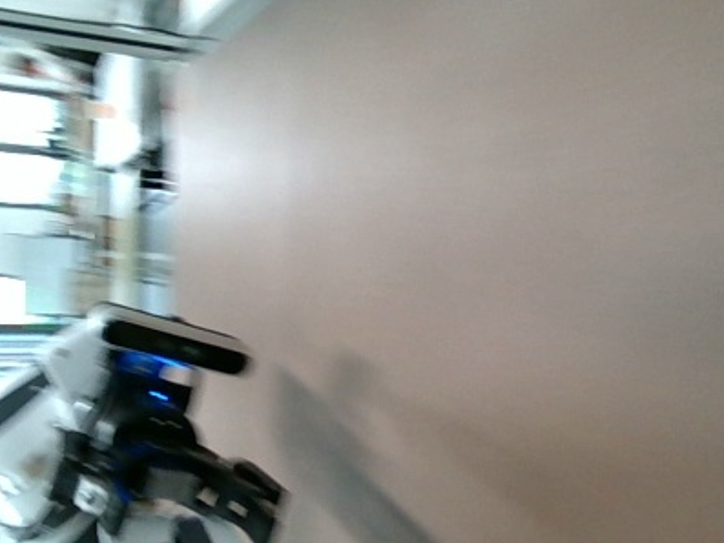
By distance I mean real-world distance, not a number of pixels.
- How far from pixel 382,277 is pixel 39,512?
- Around 29.3 centimetres.
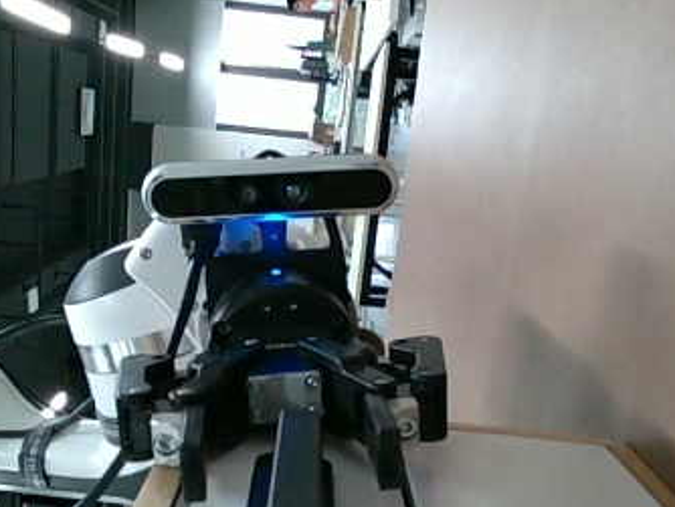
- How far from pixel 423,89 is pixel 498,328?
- Around 66.3 centimetres.
